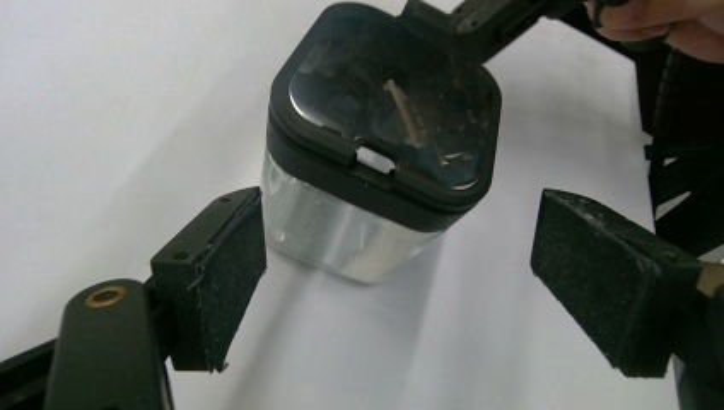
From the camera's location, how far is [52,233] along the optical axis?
15.2cm

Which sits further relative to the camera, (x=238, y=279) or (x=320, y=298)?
(x=320, y=298)

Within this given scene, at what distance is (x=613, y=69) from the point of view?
34.5 cm

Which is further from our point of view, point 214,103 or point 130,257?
point 214,103

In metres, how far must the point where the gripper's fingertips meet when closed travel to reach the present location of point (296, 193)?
0.036

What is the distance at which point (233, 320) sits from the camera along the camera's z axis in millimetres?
84

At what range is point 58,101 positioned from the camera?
0.178m

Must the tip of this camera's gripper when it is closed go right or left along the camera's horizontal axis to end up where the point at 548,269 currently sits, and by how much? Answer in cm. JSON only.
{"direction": "right", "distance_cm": 3.9}

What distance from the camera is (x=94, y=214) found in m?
0.160

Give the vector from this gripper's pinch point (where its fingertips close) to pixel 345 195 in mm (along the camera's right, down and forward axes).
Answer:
(-15, -5, 6)

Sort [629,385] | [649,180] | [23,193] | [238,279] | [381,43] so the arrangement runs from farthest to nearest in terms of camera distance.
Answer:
[649,180] > [629,385] > [23,193] > [381,43] > [238,279]

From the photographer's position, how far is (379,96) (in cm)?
12.0

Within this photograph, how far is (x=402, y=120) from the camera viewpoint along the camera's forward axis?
0.386 feet

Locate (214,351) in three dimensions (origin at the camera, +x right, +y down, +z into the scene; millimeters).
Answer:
(-30, 30, 75)

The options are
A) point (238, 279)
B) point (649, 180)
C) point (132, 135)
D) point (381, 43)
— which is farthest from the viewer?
point (649, 180)

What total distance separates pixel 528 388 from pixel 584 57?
0.992 ft

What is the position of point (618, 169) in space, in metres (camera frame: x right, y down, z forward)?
(0.198, -0.027, 0.284)

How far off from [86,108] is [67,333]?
16.8 centimetres

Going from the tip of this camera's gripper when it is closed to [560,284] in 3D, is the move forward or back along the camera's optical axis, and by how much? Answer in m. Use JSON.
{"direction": "back", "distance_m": 0.019}

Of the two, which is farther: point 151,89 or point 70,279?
point 151,89

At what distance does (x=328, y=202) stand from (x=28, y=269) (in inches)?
4.85

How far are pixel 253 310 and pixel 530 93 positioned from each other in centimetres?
26.1

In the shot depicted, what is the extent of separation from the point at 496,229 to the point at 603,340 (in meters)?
0.148

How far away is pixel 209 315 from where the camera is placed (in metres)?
0.072

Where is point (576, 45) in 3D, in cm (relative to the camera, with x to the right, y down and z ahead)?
(20.1, -15.1, 34.6)

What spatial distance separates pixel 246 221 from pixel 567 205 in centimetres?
7.7

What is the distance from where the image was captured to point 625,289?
0.072 m
